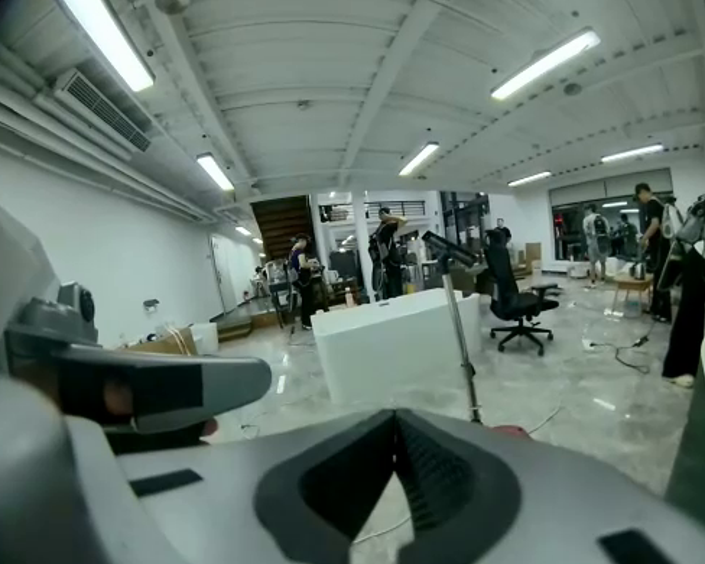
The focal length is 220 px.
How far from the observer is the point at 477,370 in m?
1.469

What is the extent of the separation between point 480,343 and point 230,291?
6228 millimetres

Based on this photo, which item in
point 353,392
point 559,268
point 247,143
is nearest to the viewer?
point 353,392

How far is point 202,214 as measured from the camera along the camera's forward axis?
4.187 metres

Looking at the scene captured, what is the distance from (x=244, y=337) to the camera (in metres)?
3.897

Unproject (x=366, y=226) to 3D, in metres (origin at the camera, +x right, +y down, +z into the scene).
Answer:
(0.279, -1.219, 4.748)

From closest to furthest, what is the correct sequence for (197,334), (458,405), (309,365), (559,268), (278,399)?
(458,405)
(278,399)
(309,365)
(197,334)
(559,268)

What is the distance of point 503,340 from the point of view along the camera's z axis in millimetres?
1634

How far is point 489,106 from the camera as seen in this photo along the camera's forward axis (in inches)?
81.83

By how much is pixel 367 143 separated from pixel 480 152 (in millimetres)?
2190

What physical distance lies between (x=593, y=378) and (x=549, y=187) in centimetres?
563.8

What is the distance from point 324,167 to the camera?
3.956m

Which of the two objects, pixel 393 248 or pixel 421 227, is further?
pixel 421 227

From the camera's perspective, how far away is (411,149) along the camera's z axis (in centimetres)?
347.1

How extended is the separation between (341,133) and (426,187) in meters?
2.738

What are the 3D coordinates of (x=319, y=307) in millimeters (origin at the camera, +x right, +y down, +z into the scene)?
(-655, 500, 4398)

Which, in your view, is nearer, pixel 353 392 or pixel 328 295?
pixel 353 392

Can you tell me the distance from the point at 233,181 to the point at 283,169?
2.951ft

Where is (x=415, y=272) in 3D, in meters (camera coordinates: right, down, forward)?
(1.585, -0.252, 5.393)

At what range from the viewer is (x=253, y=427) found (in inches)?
53.05

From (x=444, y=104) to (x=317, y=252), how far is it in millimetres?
3818

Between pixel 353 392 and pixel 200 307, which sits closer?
pixel 353 392

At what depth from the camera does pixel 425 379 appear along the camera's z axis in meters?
1.549
